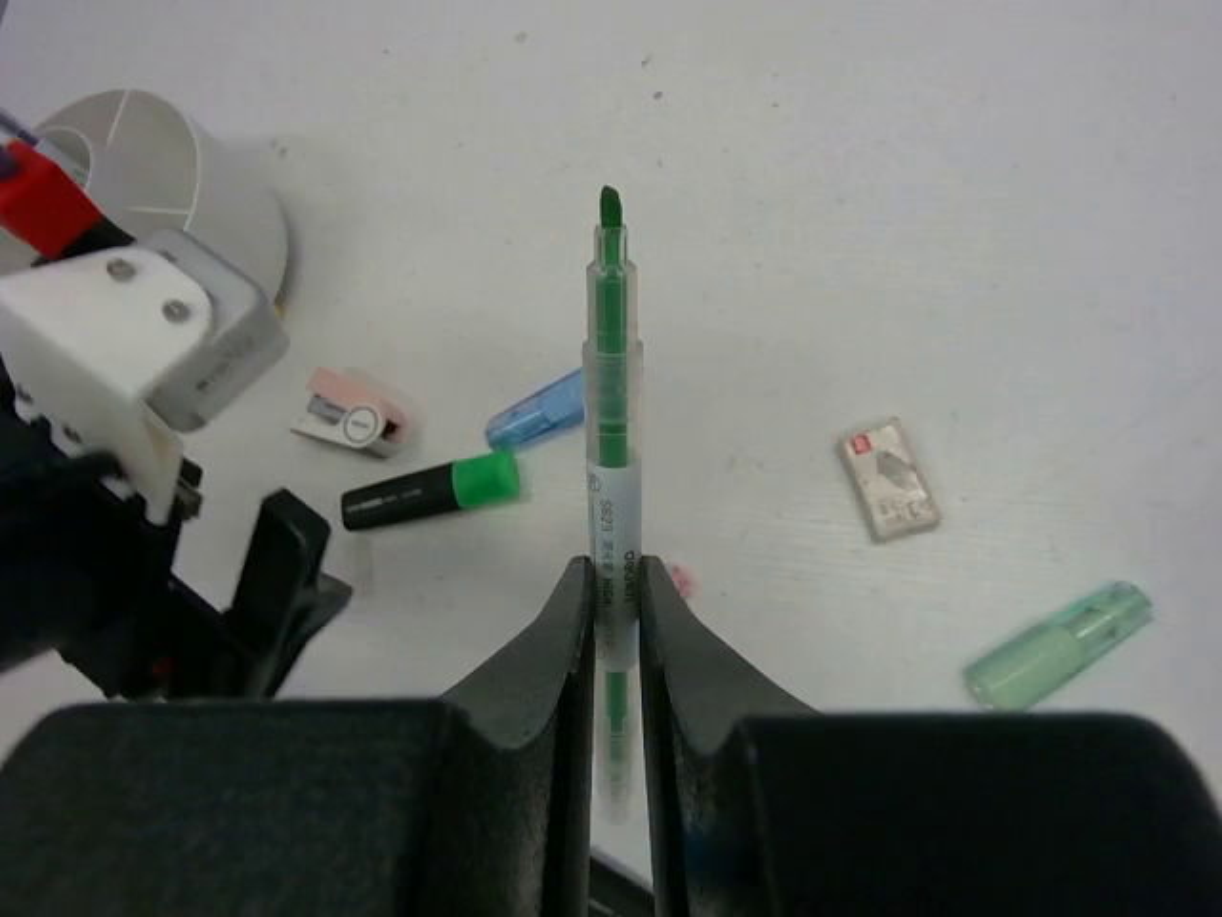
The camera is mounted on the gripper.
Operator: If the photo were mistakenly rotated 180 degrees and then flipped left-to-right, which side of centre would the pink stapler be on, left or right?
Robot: left
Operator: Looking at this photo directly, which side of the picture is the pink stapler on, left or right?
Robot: left
